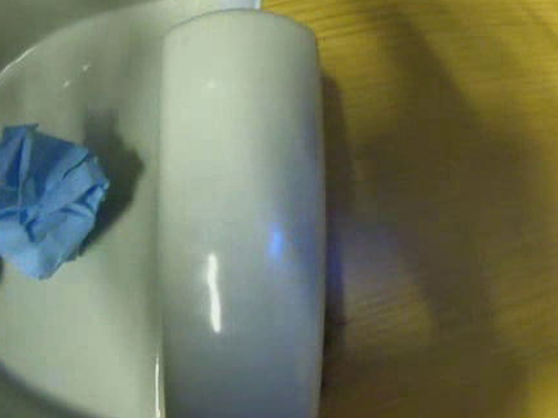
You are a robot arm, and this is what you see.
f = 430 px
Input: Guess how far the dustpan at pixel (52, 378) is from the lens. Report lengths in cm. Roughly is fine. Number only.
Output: 14
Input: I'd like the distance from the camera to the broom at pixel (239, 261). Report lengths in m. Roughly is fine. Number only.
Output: 0.09
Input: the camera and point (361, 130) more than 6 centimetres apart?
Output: Yes.
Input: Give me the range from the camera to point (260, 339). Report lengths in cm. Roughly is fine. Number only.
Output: 8
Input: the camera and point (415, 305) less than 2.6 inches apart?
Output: No.
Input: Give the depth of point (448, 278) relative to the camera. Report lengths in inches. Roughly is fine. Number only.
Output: 5
